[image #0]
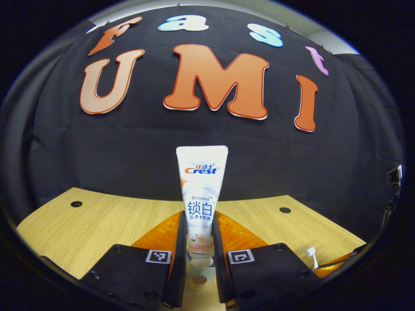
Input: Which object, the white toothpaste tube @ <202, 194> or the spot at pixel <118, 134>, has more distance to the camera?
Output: spot at pixel <118, 134>
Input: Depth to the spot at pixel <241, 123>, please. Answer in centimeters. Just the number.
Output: 48.3
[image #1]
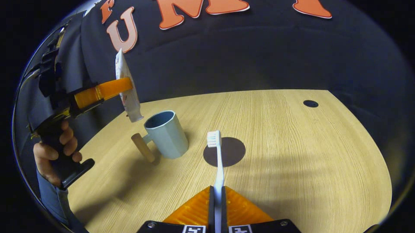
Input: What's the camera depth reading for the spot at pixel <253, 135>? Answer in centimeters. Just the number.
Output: 28.4
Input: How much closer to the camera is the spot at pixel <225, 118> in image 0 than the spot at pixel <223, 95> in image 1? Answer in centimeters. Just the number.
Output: 7.7
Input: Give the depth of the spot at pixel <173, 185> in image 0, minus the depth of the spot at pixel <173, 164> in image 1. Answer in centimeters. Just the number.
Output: 26.2
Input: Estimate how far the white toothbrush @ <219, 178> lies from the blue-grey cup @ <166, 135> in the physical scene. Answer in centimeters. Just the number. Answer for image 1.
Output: 14.5
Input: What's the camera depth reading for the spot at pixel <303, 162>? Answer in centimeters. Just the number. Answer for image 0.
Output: 57.4
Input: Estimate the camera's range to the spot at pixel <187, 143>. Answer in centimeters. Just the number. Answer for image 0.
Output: 47.8
